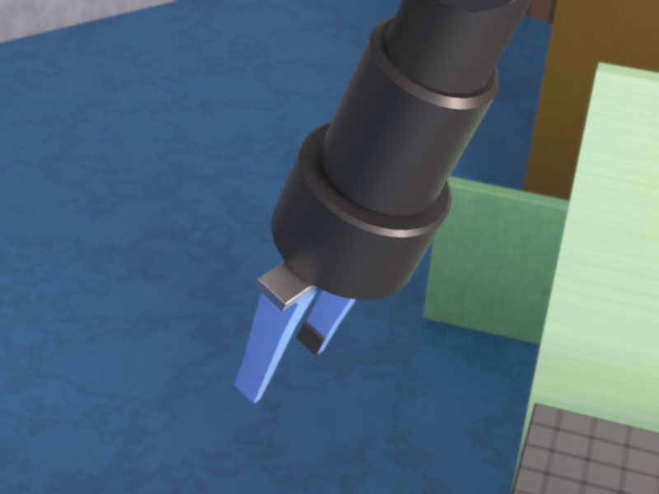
Farther one, point x=376, y=289 or point x=625, y=132? point x=625, y=132
Find which of point x=254, y=350 and point x=245, y=132 lies farther from the camera. point x=245, y=132
Who is nearer to the camera, point x=415, y=166 or point x=633, y=370? point x=415, y=166
